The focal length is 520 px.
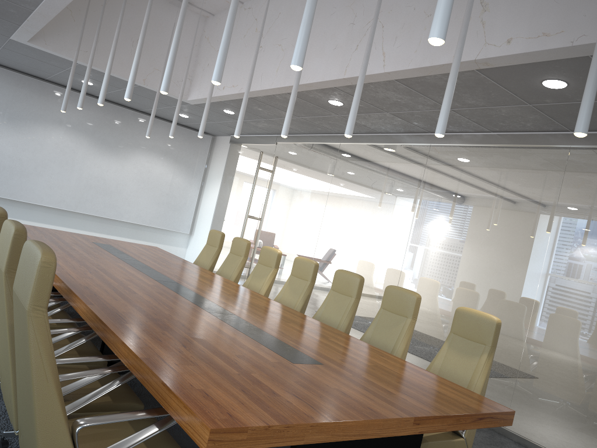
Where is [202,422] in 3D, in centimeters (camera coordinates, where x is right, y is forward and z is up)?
(-39, 211, -81)

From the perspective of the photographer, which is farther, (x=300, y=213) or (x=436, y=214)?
(x=300, y=213)

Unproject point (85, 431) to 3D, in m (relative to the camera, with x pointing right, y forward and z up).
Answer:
(-1.13, 2.75, -1.10)

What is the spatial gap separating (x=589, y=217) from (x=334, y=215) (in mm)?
4093

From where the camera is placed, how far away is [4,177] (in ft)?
33.8

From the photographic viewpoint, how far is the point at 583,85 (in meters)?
4.45

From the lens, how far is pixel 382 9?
216 inches

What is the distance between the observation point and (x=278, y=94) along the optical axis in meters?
7.27

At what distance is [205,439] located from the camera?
6.77 feet

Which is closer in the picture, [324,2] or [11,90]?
[324,2]

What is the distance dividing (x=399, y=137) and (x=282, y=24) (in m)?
2.41

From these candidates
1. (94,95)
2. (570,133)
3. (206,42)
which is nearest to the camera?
(570,133)

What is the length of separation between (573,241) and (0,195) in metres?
10.1

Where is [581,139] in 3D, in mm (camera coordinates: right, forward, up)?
(3135, 5726, 933)

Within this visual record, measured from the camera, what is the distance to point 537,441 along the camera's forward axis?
552cm

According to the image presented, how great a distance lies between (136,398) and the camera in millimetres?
3340

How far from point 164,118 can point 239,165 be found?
2.14 meters

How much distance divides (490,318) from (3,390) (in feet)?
12.0

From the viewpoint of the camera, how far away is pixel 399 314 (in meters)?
5.04

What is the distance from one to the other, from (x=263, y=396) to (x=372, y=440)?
30.9 inches

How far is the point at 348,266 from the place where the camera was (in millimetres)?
8293

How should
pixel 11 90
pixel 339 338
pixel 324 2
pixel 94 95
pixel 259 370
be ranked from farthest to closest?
pixel 94 95 → pixel 11 90 → pixel 324 2 → pixel 339 338 → pixel 259 370

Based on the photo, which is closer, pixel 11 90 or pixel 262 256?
pixel 262 256
